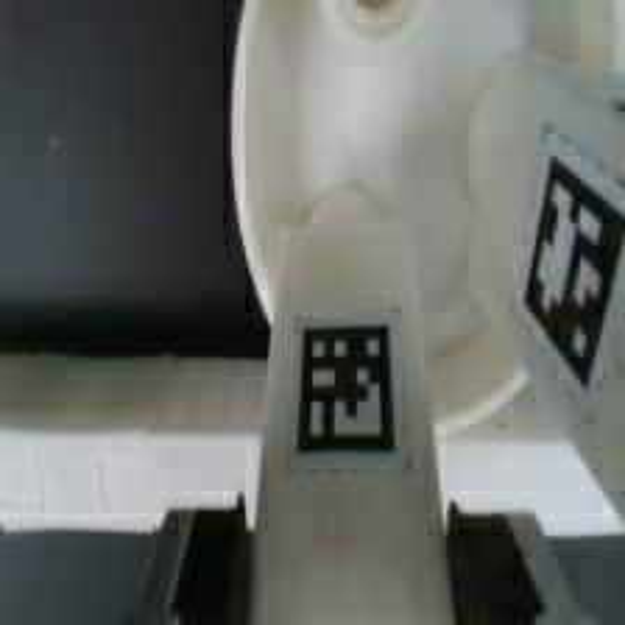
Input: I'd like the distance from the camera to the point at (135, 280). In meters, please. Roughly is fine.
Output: 0.16m
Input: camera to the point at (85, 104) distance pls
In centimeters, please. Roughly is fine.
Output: 15cm
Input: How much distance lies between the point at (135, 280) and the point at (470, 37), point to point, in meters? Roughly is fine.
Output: 0.12m
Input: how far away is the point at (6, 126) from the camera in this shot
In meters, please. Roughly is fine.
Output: 0.15m
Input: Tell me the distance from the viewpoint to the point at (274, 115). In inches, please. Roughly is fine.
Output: 6in
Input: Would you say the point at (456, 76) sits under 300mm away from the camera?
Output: yes
